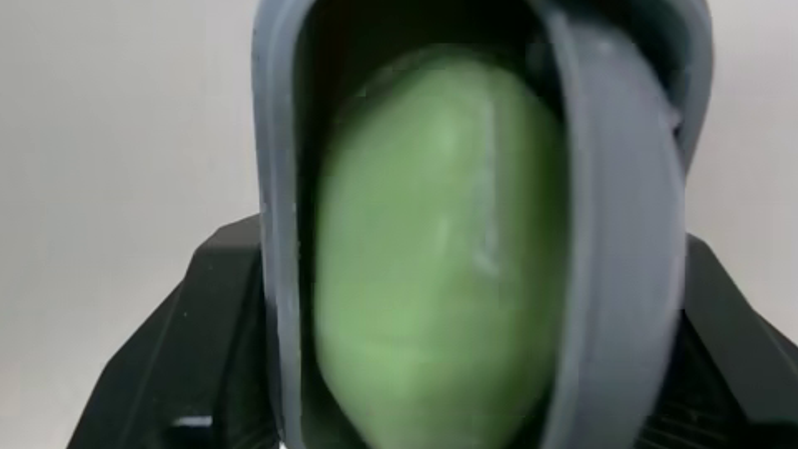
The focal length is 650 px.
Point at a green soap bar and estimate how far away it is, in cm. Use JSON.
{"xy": [474, 318], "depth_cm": 5.5}
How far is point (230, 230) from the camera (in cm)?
7.4
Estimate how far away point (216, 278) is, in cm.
6.5
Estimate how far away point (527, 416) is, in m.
0.06
